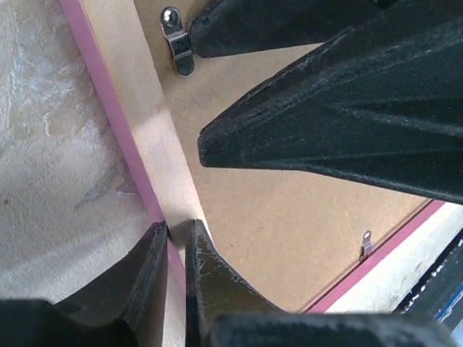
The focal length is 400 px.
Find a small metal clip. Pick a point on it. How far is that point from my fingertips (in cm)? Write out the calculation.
Where the fingertips would meet: at (178, 229), depth ≈ 14.8 cm
Small metal clip: at (175, 34), depth ≈ 14.0 cm
Ahead = object depth - fingertip depth = 14.0 - 14.8 = -0.8 cm
Right of the fingertips ≈ -0.1 cm
Down from the fingertips ≈ -7.0 cm
Distance = √(ahead² + right² + down²) = √((-0.8)² + (-0.1)² + (-7.0)²) = 7.0 cm
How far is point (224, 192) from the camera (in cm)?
17.6
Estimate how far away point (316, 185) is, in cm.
20.5
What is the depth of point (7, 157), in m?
0.125
